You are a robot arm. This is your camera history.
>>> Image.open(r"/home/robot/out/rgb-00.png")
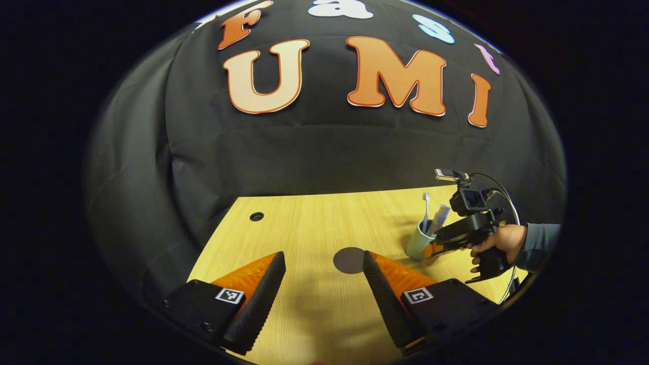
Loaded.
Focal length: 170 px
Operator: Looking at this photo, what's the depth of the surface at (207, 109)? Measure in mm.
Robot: 396 mm
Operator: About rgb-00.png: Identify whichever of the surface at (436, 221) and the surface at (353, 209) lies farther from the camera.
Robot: the surface at (353, 209)
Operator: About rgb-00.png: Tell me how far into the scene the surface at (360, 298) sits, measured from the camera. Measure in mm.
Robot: 240 mm
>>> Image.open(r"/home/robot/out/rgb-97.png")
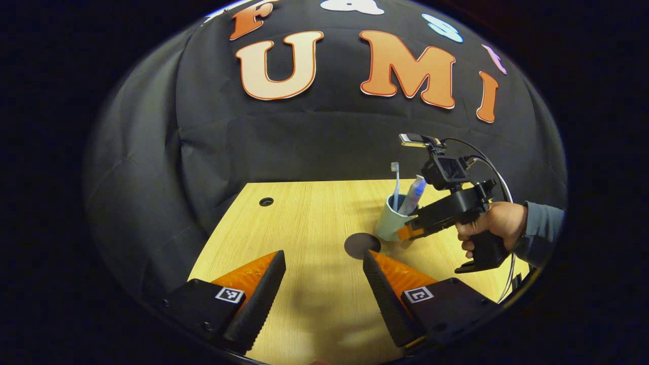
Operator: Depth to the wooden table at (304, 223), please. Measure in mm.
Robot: 428 mm
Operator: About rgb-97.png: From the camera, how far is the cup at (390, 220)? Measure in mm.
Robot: 314 mm
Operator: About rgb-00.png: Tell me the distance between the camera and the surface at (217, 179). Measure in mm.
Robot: 550 mm
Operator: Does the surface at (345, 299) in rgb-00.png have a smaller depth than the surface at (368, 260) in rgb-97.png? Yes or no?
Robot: no
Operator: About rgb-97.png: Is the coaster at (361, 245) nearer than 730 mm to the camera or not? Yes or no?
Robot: yes
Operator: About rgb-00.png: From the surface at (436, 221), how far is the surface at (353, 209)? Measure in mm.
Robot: 298 mm
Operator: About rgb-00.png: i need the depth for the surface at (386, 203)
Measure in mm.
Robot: 570 mm
